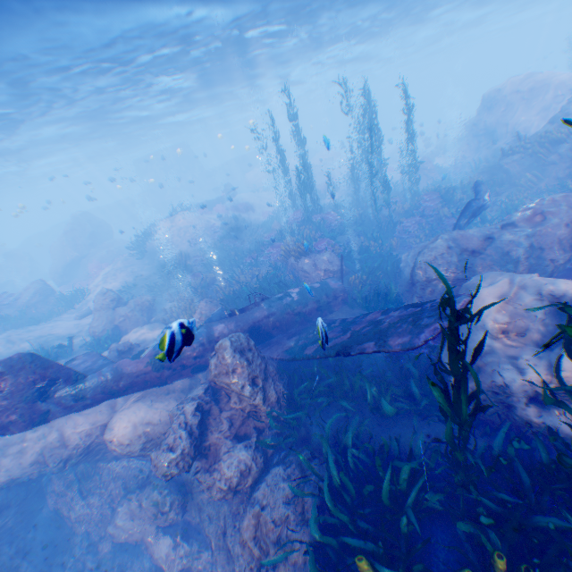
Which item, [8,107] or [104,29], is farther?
[8,107]

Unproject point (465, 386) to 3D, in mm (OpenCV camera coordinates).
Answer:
(2178, 1222, 3477)

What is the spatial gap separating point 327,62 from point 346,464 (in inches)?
1521

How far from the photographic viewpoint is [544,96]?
1941 cm

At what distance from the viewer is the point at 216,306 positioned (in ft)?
38.2

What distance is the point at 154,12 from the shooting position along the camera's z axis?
12.6 m

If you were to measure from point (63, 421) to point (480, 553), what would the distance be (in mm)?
10573

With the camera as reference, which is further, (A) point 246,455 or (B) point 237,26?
(B) point 237,26

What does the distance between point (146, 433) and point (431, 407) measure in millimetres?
7151

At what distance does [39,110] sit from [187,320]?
24895 millimetres

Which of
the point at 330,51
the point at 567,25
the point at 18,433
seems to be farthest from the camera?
the point at 567,25

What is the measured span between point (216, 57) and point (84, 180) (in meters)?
69.6

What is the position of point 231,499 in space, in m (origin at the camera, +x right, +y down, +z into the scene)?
(-1.23, 4.86, 6.53)

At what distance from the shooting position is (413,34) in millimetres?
31906

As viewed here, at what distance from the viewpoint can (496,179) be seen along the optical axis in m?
15.9

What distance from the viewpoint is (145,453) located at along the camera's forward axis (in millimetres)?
7645

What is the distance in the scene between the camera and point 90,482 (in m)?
9.63

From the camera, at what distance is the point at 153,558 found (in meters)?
9.31

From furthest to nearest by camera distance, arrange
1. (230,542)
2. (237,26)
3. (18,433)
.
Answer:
(237,26), (18,433), (230,542)

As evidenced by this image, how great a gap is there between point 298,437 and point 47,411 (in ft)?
20.7

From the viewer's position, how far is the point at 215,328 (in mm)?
9008

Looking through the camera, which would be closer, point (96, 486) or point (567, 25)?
point (96, 486)

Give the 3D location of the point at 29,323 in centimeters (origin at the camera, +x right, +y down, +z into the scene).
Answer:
(-1598, 237, 1784)
